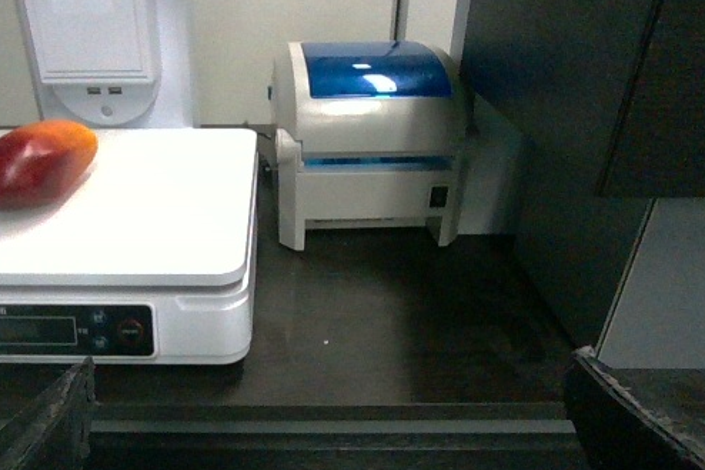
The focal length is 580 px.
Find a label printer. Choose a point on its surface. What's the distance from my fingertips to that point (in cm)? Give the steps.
Where the fingertips would meet: at (320, 379), depth ≈ 10.1 cm
Label printer: at (371, 142), depth ≈ 50.7 cm
Ahead = object depth − fingertip depth = 50.7 − 10.1 = 40.6 cm
Right of the fingertips ≈ 8.2 cm
Down from the fingertips ≈ -11.7 cm
Total distance = √(ahead² + right² + down²) = √(40.6² + 8.2² + (-11.7)²) = 43.0 cm
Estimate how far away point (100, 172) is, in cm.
51.1
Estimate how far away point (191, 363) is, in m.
0.393
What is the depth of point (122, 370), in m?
0.411
